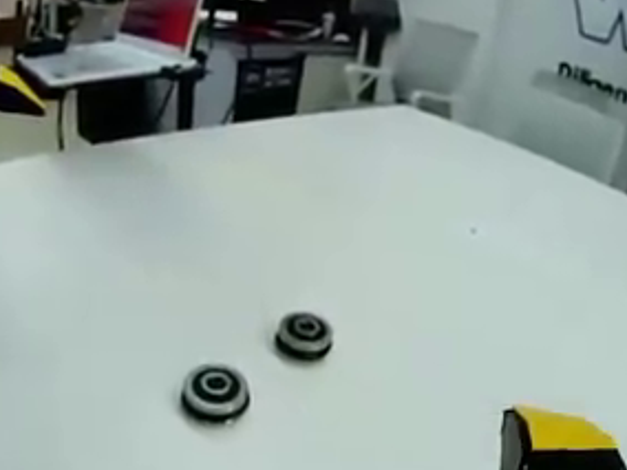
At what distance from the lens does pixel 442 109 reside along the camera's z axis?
2.08 meters

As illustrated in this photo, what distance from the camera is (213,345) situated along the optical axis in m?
0.34

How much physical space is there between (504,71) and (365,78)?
0.78 meters

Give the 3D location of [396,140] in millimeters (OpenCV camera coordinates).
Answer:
(170, -187, 920)

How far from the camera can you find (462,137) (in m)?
1.06

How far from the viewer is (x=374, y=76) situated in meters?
2.44

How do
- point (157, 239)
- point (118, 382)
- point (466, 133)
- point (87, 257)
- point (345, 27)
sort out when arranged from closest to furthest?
point (118, 382)
point (87, 257)
point (157, 239)
point (466, 133)
point (345, 27)

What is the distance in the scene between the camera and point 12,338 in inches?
11.40

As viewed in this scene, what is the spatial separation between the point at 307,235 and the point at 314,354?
0.20 metres

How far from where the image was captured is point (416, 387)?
0.34m

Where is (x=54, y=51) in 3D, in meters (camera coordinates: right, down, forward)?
(-0.512, -0.362, 0.777)

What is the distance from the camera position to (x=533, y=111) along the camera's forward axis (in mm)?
1140

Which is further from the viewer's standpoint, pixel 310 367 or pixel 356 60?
pixel 356 60

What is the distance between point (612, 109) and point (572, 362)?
2.33 metres

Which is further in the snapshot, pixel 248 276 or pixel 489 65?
pixel 489 65

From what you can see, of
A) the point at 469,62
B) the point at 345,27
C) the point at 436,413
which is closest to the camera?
the point at 436,413

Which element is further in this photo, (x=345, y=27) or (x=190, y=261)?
(x=345, y=27)

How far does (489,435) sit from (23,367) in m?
0.33

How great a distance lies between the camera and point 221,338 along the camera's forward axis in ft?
1.14

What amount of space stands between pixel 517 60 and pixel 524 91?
4.294ft

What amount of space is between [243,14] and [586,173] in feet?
7.36

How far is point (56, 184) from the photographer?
0.51m

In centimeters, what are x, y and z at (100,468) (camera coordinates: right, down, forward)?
(-11.6, 14.0, 22.7)
